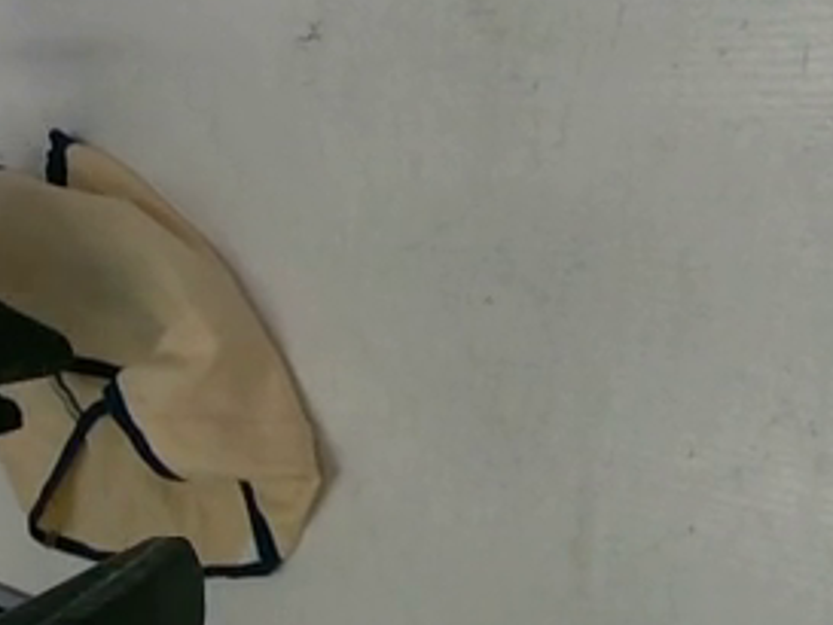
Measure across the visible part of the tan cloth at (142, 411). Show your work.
Real span ≈ 19.7 cm
Endpoints: (38, 177), (215, 575)
Span in pixels = sqrt((215 - 38)^2 + (575 - 177)^2) = 436 px
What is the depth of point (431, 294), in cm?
46.0
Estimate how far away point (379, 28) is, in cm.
45.5
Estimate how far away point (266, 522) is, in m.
0.524
